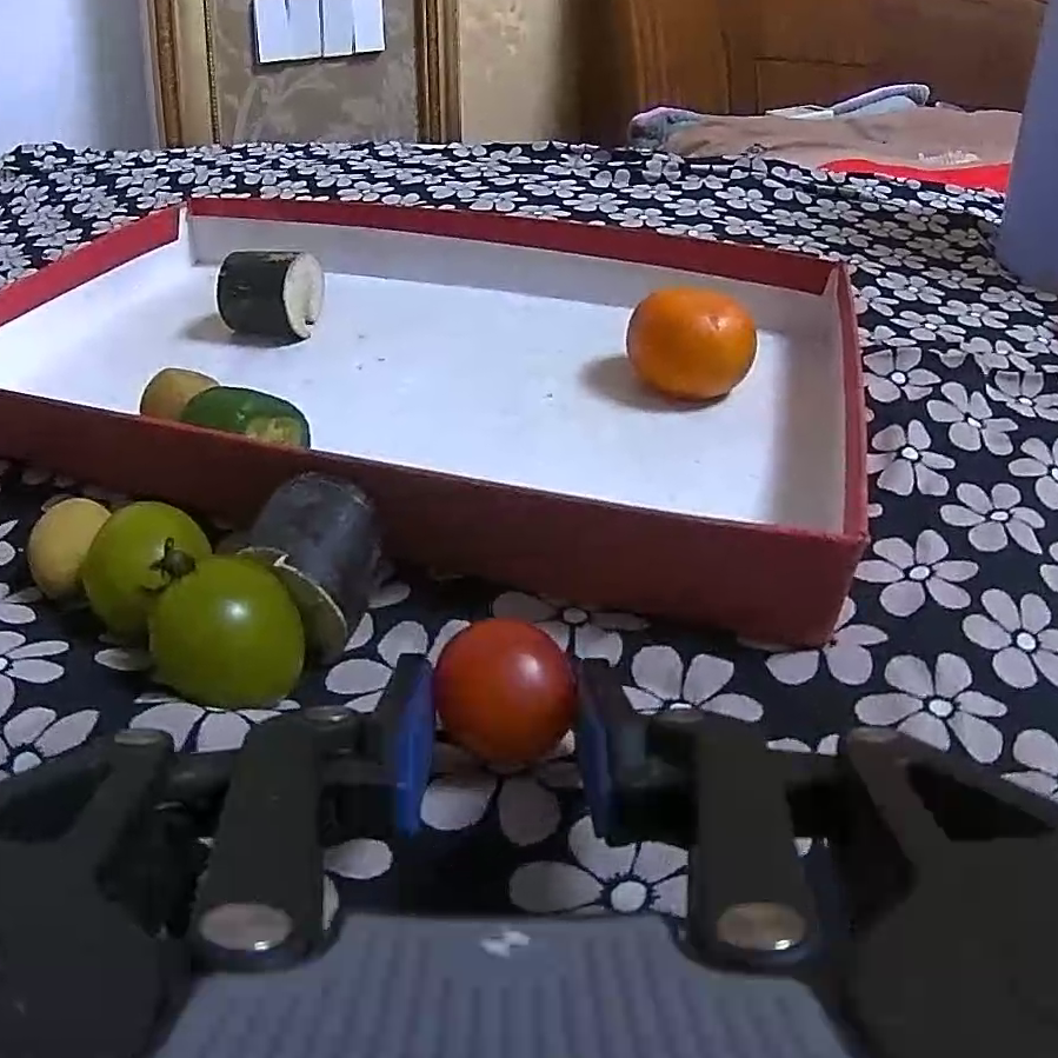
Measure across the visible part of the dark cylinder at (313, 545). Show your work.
Physical size ~ 3.5 cm
Edges: (271, 495), (365, 607)
Size in pixels = sqrt((365 - 271)**2 + (607 - 495)**2) = 146 px
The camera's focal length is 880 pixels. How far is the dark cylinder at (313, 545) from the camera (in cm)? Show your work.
Depth = focal length * physical size / size in pixels = 880 * 3.5 / 146 = 21.1 cm
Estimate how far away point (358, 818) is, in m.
0.092
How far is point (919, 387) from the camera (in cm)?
30.2
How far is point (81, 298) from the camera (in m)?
0.360
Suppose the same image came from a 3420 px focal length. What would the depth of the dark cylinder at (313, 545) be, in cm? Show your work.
Depth = focal length * physical size / size in pixels = 3420 * 3.5 / 146 = 82.0 cm
